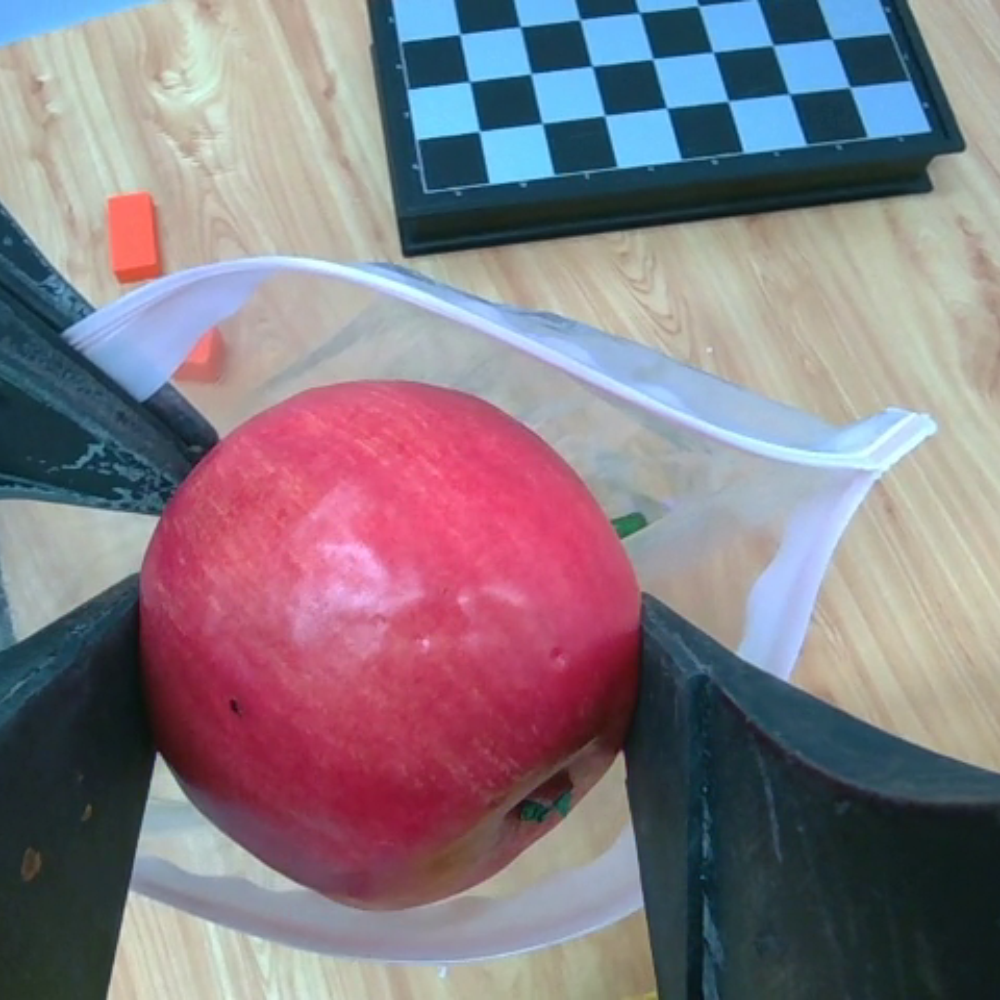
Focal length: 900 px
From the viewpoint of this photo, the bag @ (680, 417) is 12.1 centimeters away.
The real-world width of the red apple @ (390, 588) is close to 6.8 centimeters.
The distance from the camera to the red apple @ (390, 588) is 10.8 centimeters.
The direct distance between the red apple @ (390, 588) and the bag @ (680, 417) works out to 4.6 centimeters.
